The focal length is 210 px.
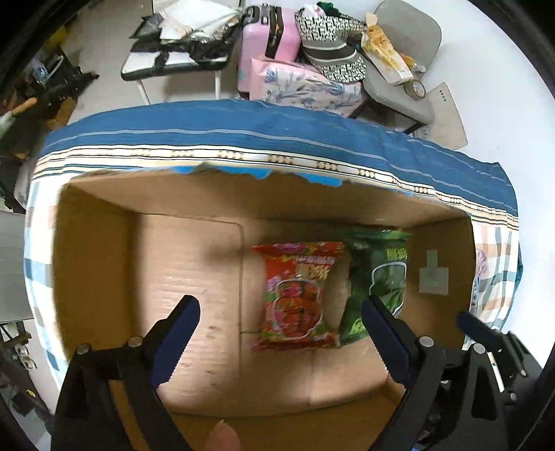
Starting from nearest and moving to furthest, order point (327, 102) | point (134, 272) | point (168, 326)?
1. point (168, 326)
2. point (134, 272)
3. point (327, 102)

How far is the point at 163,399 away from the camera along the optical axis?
0.542ft

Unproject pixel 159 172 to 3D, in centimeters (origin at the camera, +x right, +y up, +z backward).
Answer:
(-6.2, 3.3, -9.3)

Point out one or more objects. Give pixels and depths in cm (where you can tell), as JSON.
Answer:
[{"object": "green snack packet", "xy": [382, 278], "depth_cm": 17.4}, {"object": "pink suitcase", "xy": [267, 38]}, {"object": "red snack packet", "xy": [298, 295], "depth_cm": 18.3}, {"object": "floral pillow", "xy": [305, 87], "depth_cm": 69.0}, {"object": "open cardboard box", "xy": [180, 271], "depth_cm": 18.6}, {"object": "small cluttered table", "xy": [180, 45]}]

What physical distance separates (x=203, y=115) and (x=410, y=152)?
29.1cm

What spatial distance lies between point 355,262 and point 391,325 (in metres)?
0.119

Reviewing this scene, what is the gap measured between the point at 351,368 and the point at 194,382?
186 mm

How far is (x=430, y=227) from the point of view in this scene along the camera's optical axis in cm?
19.5

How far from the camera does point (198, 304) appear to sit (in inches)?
4.18

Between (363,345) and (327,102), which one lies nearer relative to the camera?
(363,345)

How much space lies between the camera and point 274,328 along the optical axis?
0.598 ft

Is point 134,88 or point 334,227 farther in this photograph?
point 134,88

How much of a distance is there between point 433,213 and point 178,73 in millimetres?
821

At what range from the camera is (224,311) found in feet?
0.630

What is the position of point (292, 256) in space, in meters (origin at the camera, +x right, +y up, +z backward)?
(0.011, -0.018, -0.184)

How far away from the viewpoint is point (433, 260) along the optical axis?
190 mm

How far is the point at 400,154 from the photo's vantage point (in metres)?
0.256

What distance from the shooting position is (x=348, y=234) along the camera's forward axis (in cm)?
18.7
